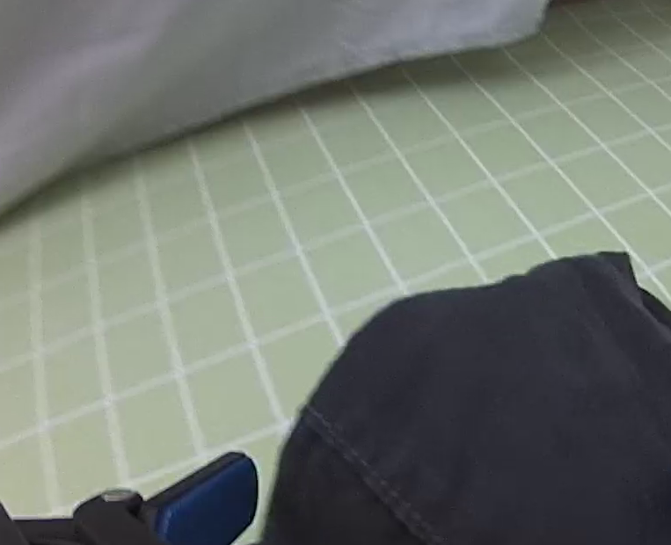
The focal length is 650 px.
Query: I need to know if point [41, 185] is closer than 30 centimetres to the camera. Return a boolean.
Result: false
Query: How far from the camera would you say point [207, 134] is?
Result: The camera is 41.5 centimetres from point [207, 134].
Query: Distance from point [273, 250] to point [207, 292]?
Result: Just about 4.0 centimetres.
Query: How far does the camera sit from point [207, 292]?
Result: Roughly 32.9 centimetres.
